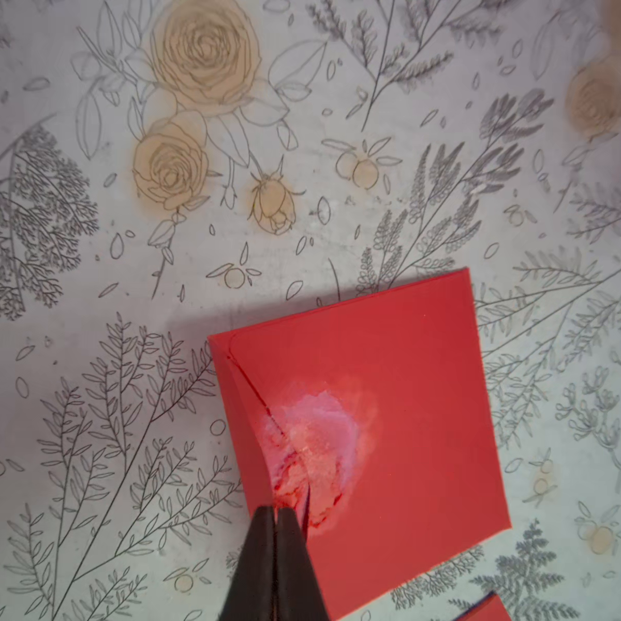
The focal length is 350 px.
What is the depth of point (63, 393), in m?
0.126
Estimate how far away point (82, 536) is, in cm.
13.1
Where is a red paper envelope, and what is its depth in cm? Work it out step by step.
Position in the image: (356, 404)
Opposite edges: (336, 304), (407, 580)
Apparent size = sqrt((407 - 336)**2 + (580 - 304)**2) = 285 px
Physical size ~ 10.3 cm
Depth = focal length * physical size / apparent size = 350 * 10.3 / 285 = 12.6 cm
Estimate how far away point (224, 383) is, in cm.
12.5
